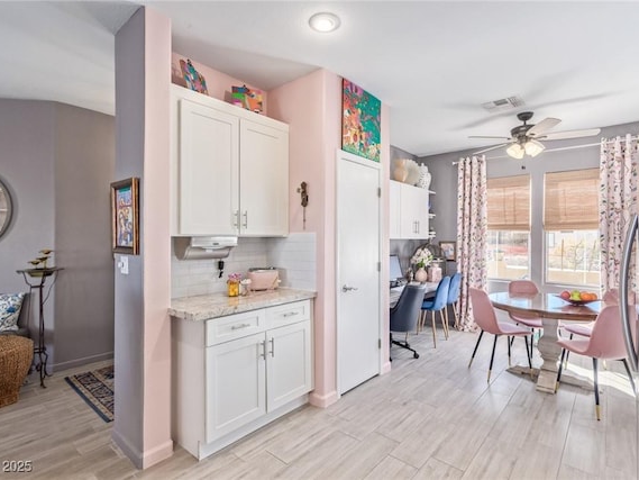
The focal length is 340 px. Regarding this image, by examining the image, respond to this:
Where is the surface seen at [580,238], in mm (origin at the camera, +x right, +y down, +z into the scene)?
(3414, -14, 4414)

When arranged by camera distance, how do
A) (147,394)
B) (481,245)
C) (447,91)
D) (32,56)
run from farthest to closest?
1. (481,245)
2. (447,91)
3. (32,56)
4. (147,394)

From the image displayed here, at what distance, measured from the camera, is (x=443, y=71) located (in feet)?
9.30

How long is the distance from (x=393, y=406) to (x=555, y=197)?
3.66m

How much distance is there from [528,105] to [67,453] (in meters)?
4.81

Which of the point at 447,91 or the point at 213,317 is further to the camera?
the point at 447,91

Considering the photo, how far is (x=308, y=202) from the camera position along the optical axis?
9.57 ft

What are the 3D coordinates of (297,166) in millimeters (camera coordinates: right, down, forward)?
(-192, -635, 2998)

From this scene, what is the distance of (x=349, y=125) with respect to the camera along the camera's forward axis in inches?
120

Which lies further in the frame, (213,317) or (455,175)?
(455,175)

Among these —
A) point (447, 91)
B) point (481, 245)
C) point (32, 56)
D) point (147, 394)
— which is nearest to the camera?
point (147, 394)

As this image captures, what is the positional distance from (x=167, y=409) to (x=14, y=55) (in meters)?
2.84

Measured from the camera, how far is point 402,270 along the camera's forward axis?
5.28 metres

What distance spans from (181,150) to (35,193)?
2.32 metres

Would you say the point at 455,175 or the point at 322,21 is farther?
the point at 455,175

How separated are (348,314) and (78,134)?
3378mm

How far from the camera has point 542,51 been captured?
2496mm

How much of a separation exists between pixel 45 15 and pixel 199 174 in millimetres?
1284

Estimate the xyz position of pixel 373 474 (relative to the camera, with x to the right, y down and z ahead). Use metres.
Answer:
(0.31, 1.35, 1.97)

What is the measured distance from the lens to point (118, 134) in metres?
2.35

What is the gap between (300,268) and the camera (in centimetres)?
297

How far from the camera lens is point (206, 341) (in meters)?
2.10

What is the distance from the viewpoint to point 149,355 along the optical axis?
211cm
